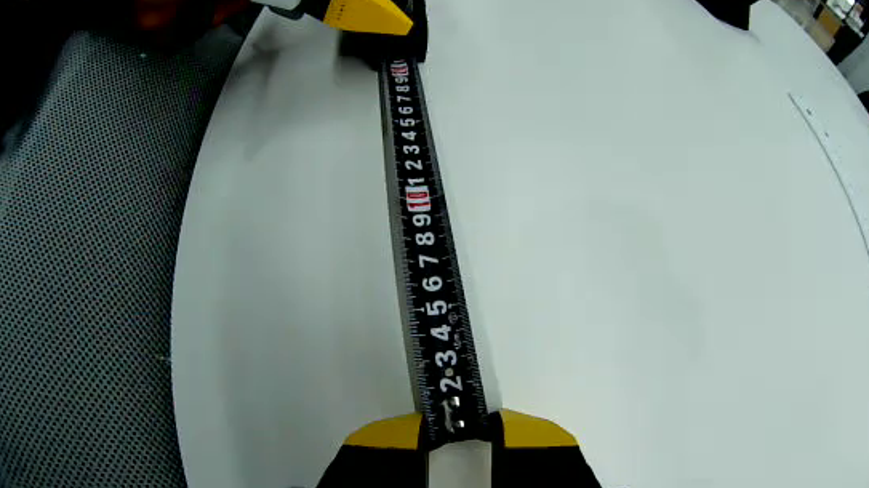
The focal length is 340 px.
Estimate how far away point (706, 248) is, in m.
0.15
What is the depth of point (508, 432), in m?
0.09
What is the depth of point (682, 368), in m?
0.13
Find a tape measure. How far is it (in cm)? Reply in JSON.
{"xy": [434, 314], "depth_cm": 12.0}
